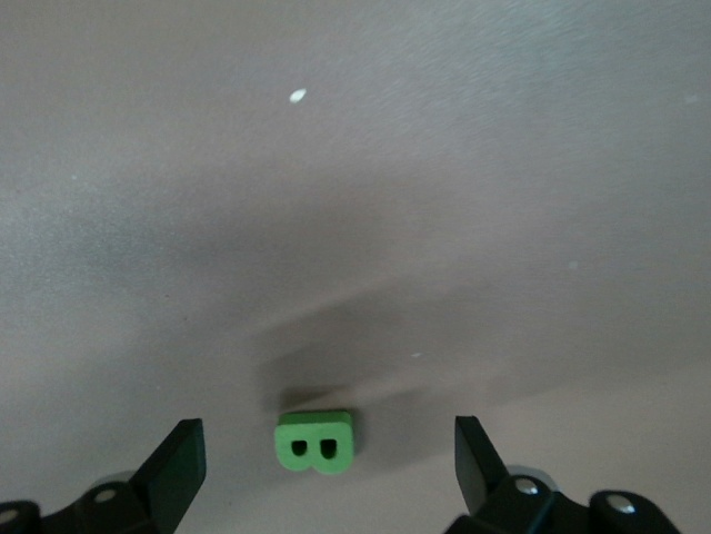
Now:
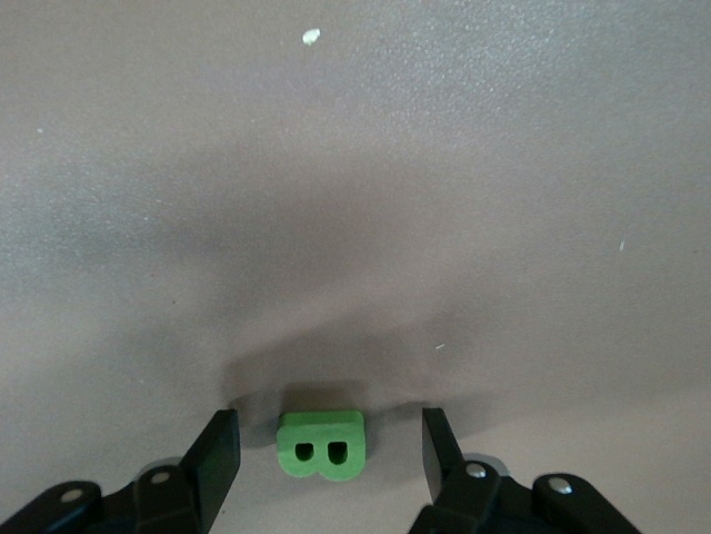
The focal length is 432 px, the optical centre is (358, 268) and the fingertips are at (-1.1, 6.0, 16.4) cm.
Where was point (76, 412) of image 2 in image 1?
[102, 414]
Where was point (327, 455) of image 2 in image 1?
[319, 451]
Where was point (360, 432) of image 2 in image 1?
[348, 430]
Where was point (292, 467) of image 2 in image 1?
[289, 462]
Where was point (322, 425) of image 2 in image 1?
[314, 424]
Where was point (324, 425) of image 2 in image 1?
[316, 425]
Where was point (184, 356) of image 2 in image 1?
[195, 365]
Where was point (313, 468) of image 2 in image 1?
[308, 463]
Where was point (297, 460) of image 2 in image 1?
[293, 455]
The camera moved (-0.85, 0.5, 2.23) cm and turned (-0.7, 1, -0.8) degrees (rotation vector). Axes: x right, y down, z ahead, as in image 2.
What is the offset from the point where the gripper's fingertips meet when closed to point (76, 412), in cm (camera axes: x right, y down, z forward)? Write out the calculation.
Match in image 1: (102, 414)
Lens distortion: small
Without the rotation = (102, 414) rotated by (0.7, -1, 0.8) degrees = (91, 406)
Disparity in x = 91 - 76 = 15 px
Pixels from centre = 91 - 358 = -267 px
Depth = (focal length × move right - pixels from centre × move ahead) / disparity = (432 × (-0.85) - (-267) × 2.23) / 15 = (-367.2 - (-595.41)) / 15 = 228.21 / 15 = 15.2 cm
Right of the camera ≈ -10.1 cm
Down from the camera ≈ 5.1 cm
Offset = (right, down, depth) - fingertips = (-10.1, 5.1, 15.2) - (-1.1, 6.0, 16.4) = (-9.0, -0.9, -1.2) cm
Between the fingers? no
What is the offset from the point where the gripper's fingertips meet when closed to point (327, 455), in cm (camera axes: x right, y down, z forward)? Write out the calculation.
Match in image 1: (319, 451)
Lens distortion: small
Without the rotation = (319, 451) rotated by (0.7, -1, 0.8) degrees = (309, 445)
Disparity in x = 309 - 327 = -18 px
Pixels from centre = 309 - 358 = -49 px
Depth = (focal length × move right - pixels from centre × move ahead) / disparity = (432 × (-0.85) - (-49) × 2.23) / (-18) = (-367.2 - (-109.27)) / (-18) = -257.93 / (-18) = 14.3 cm
Right of the camera = (x - centre x) × depth / focal length = (327 - 358) × 14.3 / 432 = -1.0 cm
Down from the camera = (y - centre y) × depth / focal length = (455 - 268) × 14.3 / 432 = 6.2 cm
Offset = (right, down, depth) - fingertips = (-1.0, 6.2, 14.3) - (-1.1, 6.0, 16.4) = (0.1, 0.2, -2.1) cm
Between the fingers? yes
